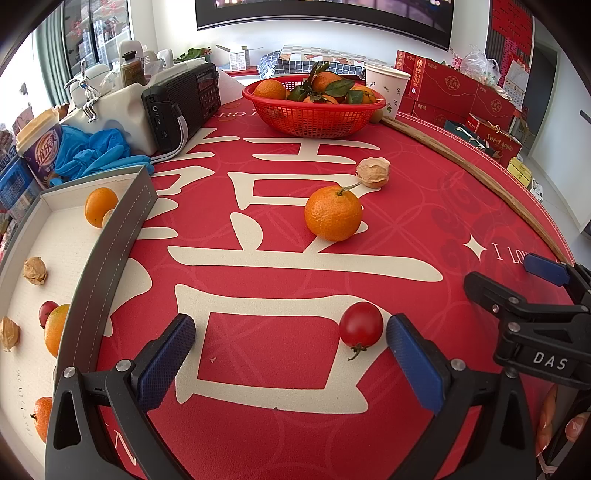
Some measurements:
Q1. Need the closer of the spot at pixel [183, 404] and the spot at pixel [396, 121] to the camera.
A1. Closer: the spot at pixel [183, 404]

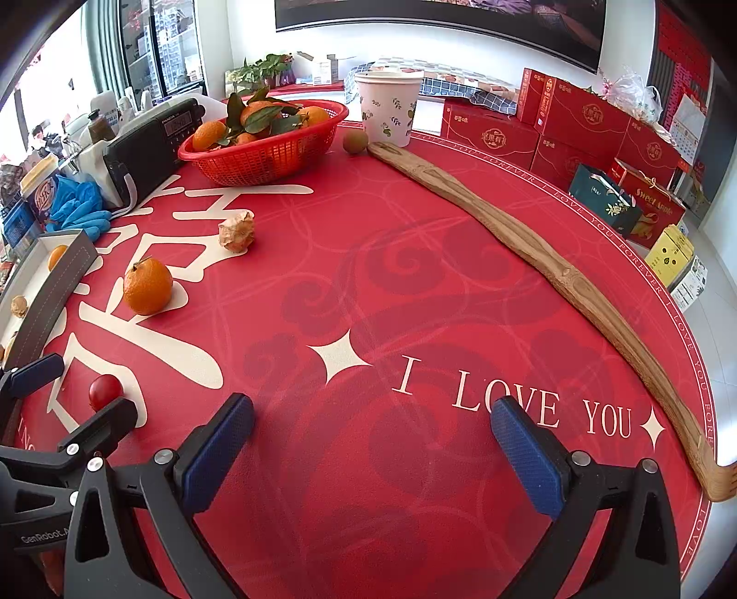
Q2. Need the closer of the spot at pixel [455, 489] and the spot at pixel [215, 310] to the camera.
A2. Closer: the spot at pixel [455, 489]

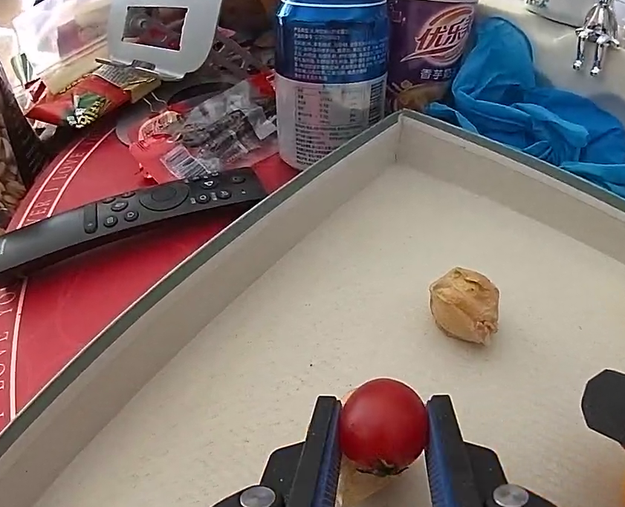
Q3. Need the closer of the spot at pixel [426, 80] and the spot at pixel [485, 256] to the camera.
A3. Closer: the spot at pixel [485, 256]

